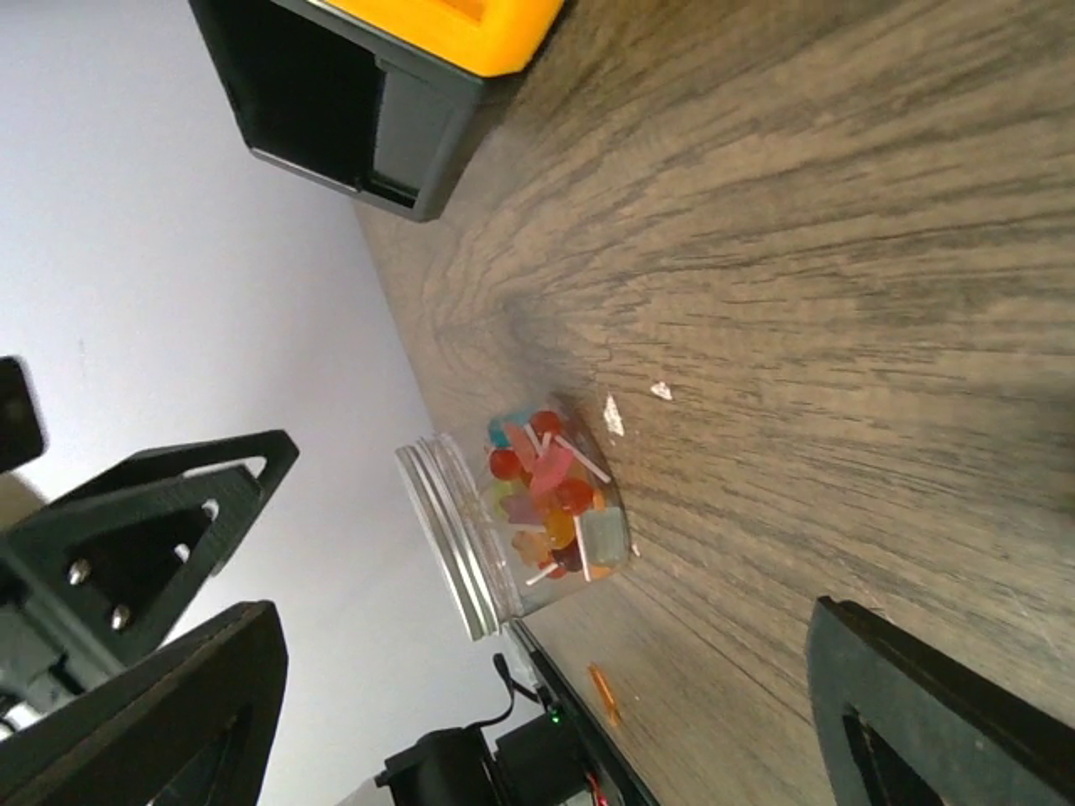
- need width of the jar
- ~6.8cm
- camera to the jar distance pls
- ~24.2cm
